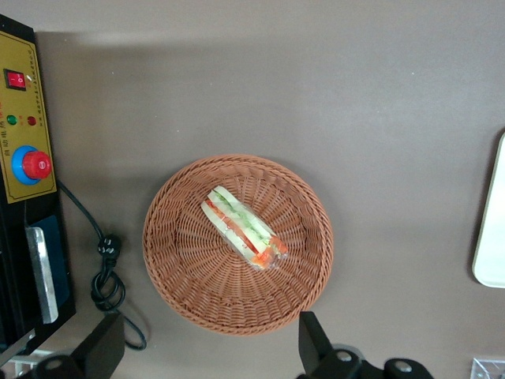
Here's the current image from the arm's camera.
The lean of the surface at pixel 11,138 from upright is 0°.
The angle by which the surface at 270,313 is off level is 52°.
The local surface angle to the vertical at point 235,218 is 43°.
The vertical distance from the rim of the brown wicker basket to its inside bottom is 42mm.
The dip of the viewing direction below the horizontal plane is 79°.
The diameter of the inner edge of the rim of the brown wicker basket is 272mm.
